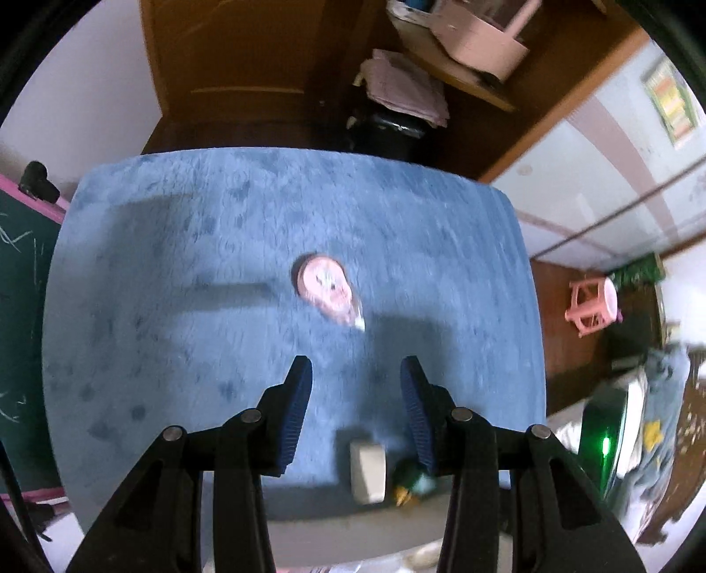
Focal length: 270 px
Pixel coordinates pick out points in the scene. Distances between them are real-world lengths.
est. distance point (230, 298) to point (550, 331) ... 1564 mm
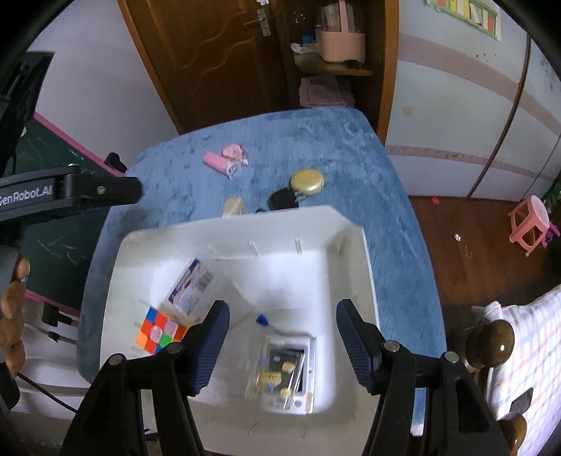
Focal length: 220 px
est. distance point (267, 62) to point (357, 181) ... 1142 mm
